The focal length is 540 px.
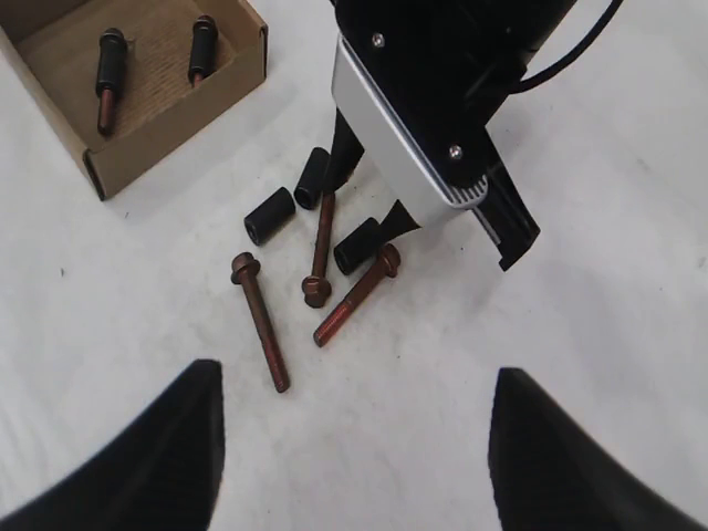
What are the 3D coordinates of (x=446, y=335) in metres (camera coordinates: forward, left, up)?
(0.300, -0.050, -0.052)

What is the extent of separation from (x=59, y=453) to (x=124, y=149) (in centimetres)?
16.5

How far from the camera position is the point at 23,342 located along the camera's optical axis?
0.281 m

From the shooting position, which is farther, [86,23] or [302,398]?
[86,23]

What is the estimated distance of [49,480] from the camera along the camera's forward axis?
25.1 centimetres

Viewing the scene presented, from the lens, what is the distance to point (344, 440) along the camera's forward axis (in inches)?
10.59

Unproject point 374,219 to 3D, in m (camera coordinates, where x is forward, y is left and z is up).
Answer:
(0.329, -0.012, 0.014)

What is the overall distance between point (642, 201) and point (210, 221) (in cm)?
27.6

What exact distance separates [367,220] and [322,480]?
0.145m

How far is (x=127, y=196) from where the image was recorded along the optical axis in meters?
0.329

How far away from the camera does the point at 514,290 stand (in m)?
0.318

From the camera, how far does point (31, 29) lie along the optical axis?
383 mm

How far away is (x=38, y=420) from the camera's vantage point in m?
0.263

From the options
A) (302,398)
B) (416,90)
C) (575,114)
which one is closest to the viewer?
(416,90)

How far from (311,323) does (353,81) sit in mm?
146

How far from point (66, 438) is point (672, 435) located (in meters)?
0.301

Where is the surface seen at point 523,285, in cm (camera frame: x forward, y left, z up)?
(32.0, -9.9, -2.6)

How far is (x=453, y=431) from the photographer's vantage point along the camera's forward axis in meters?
0.275

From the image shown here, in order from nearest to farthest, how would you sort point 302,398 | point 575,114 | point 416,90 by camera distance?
point 416,90 < point 302,398 < point 575,114

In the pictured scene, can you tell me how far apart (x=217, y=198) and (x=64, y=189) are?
0.089m

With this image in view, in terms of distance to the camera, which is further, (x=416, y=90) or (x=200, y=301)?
(x=200, y=301)

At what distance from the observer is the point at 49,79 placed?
0.367 metres

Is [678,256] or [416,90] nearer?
[416,90]
